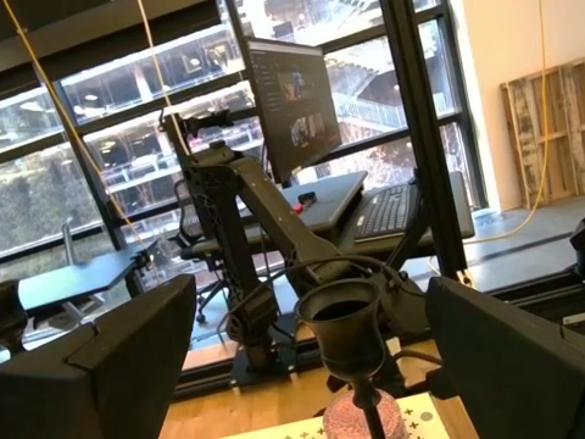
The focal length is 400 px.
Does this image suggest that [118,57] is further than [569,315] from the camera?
Yes

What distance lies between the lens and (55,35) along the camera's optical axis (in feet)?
9.263

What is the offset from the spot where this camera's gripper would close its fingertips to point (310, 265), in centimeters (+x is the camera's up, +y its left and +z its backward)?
(-3.8, -1.7, -39.6)

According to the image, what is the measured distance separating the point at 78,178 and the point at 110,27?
4.038 ft

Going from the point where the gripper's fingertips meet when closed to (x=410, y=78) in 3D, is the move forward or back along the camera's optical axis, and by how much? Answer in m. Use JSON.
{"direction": "forward", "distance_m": 0.475}

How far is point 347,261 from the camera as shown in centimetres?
52.6

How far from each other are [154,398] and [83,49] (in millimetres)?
3510

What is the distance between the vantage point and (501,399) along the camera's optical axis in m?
0.078

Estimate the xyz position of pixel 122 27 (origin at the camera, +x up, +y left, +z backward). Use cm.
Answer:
(142.2, 126.1, -285.1)

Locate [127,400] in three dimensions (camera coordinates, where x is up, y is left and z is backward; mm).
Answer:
(-32, 29, -68)

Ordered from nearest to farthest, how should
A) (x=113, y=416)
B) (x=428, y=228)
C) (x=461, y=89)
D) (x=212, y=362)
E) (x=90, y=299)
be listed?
(x=113, y=416)
(x=428, y=228)
(x=212, y=362)
(x=90, y=299)
(x=461, y=89)

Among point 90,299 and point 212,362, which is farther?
point 90,299

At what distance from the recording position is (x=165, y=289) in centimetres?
9.2

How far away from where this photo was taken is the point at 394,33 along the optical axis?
56.9cm

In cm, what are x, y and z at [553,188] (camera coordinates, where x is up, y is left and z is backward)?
(24.8, -208.7, -323.8)

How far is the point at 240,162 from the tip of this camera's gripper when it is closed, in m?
0.514

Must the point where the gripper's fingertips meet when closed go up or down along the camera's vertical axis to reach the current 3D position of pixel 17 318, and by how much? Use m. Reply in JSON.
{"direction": "down", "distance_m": 0.038}

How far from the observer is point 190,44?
3084 millimetres

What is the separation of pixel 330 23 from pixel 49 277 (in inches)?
109.42

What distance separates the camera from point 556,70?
3002 mm

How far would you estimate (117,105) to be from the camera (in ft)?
10.284

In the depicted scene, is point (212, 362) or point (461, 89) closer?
point (212, 362)

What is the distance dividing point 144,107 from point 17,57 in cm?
96.0

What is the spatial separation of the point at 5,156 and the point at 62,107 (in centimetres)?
66.4

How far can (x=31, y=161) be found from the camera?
3.170 metres

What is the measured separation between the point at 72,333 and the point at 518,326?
3.24 inches

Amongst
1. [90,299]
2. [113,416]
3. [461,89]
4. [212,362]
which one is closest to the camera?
[113,416]
